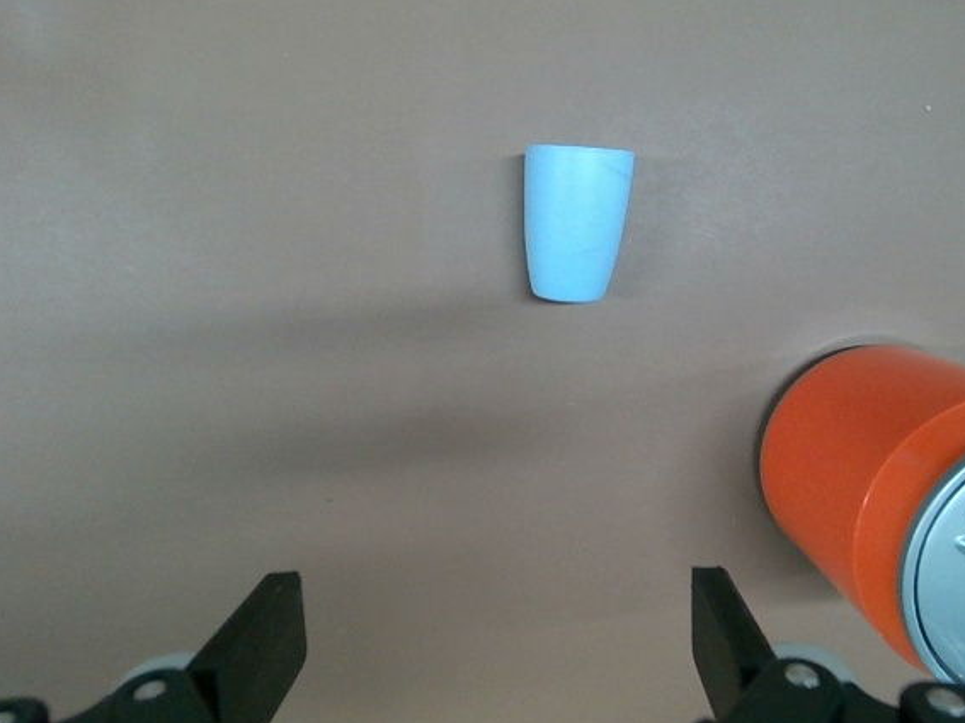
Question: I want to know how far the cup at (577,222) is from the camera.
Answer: 17.5 inches.

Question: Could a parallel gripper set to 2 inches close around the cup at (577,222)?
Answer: Nope.

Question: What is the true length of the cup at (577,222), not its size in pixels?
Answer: 4.2 inches.

